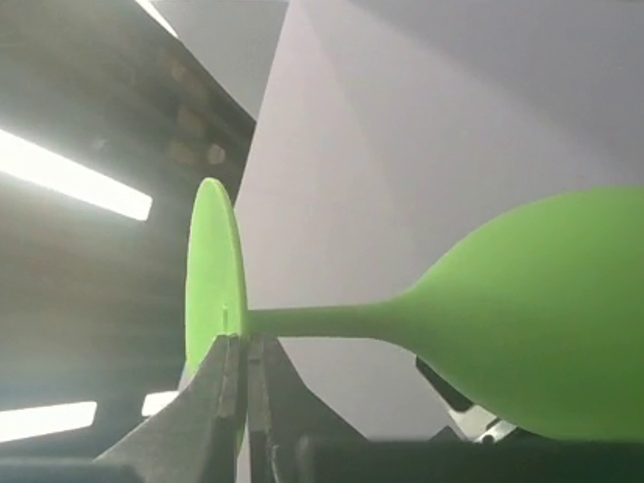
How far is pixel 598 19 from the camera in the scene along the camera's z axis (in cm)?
79.0

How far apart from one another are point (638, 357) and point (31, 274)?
2.466 meters

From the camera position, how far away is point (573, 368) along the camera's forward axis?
17.0cm

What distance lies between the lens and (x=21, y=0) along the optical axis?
189.7cm

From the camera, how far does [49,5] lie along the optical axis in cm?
200.4

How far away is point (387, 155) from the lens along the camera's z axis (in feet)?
2.724

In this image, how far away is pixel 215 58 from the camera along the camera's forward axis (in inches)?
45.97

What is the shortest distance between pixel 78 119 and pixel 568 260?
234.2 cm

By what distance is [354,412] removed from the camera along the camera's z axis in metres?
0.802

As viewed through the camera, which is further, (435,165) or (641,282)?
(435,165)

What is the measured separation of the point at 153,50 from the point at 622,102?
2.103 meters

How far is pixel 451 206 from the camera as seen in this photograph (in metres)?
0.803

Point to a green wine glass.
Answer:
(640, 317)

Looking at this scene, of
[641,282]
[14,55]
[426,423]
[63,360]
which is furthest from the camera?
[63,360]

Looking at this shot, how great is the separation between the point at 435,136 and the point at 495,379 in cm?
66.7

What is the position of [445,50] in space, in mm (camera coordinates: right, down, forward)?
(144, -227, 829)

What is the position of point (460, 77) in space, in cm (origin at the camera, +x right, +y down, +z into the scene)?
(16.0, -19.3, 82.0)
